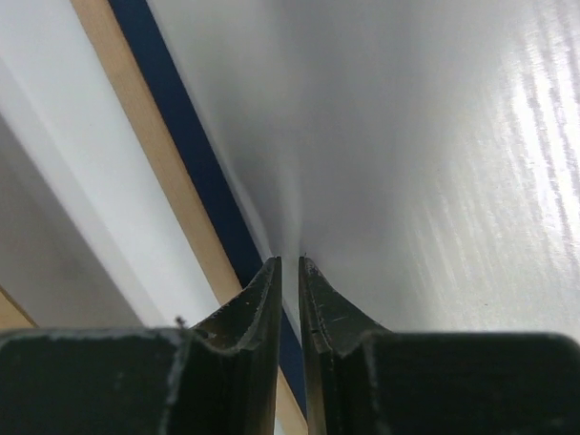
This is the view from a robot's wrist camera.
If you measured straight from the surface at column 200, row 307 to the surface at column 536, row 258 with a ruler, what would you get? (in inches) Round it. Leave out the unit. 6
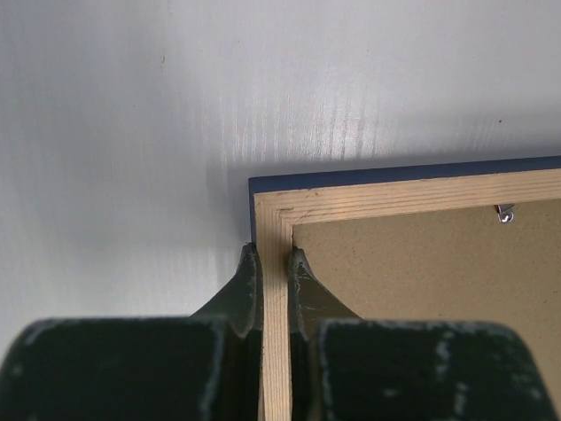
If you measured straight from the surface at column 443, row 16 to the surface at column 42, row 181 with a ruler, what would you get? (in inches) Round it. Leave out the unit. 6
